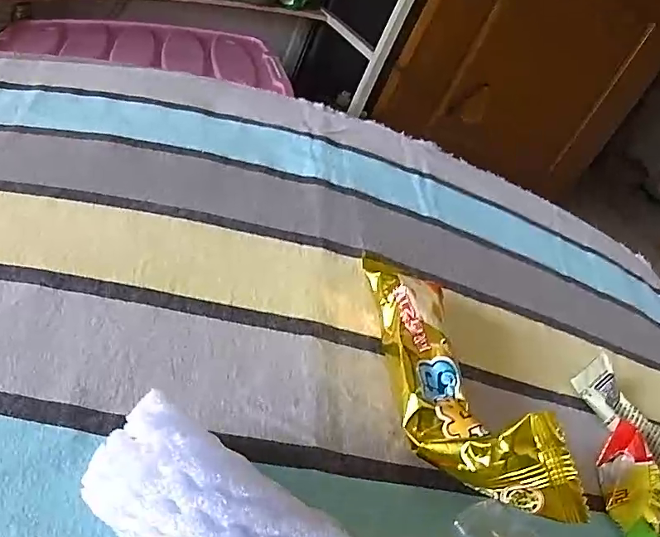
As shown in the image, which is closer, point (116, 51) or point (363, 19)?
point (116, 51)

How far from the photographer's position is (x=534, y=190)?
151.5 centimetres

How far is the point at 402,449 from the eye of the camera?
0.159 meters

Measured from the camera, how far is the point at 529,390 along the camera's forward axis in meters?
0.208

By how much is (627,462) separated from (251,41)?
100.6 centimetres

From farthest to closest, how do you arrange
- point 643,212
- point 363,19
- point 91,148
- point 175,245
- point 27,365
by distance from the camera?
point 643,212 > point 363,19 > point 91,148 > point 175,245 > point 27,365

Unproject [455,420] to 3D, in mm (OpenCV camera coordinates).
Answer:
(40, 47, 154)

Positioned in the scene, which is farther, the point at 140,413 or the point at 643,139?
the point at 643,139

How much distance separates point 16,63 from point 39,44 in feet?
2.004

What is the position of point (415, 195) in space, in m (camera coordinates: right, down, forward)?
(0.049, -0.043, 0.292)

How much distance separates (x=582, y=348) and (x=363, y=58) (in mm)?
905

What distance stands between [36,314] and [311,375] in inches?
3.75

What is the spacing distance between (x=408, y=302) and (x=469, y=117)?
117.2 centimetres

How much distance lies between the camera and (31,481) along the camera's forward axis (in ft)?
0.355

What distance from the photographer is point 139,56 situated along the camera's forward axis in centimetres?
77.3

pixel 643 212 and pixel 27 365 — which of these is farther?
pixel 643 212

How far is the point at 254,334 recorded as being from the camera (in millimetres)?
173

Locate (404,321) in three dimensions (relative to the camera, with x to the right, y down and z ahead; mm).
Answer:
(26, 18, 178)

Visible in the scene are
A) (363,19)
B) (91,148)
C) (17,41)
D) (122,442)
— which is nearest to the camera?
(122,442)

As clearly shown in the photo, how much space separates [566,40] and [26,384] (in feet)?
4.468

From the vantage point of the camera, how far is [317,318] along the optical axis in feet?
0.619

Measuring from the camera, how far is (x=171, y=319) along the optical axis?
16.5 cm

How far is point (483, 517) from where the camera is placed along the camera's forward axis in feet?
0.471
